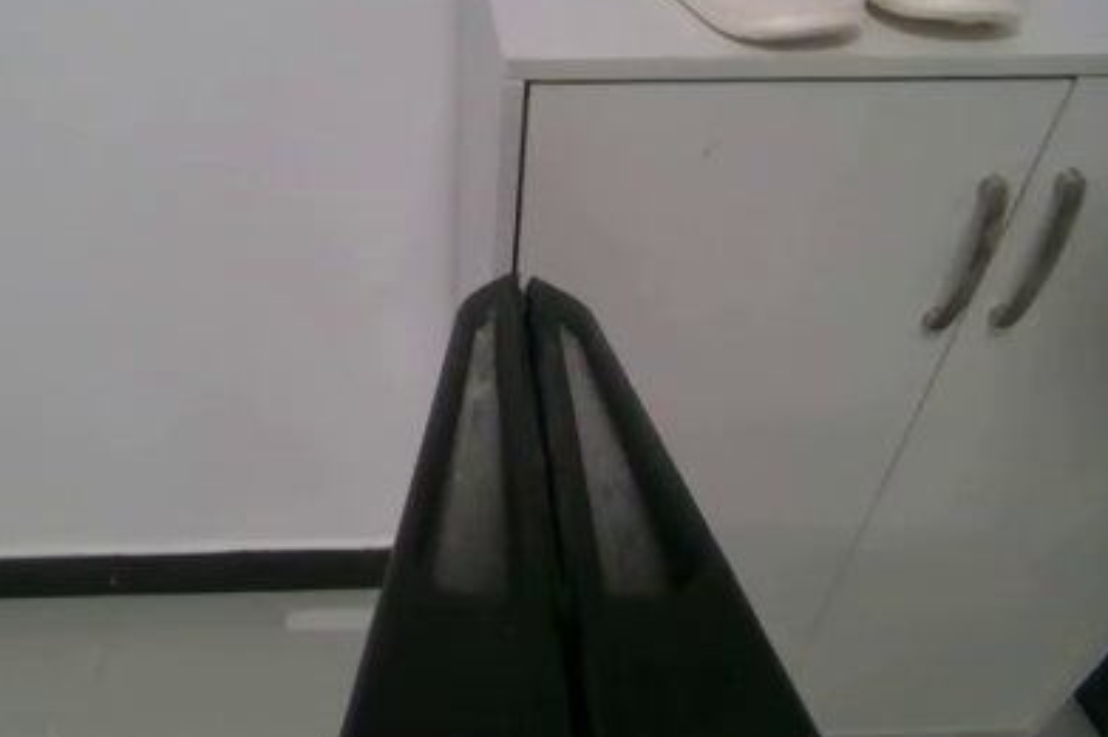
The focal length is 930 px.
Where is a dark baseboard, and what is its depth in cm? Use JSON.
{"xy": [259, 568], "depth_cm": 112.0}
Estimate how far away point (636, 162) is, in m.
0.461
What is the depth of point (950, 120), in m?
0.464
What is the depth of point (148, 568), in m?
1.105
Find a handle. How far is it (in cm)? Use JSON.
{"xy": [996, 191], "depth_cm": 48.4}
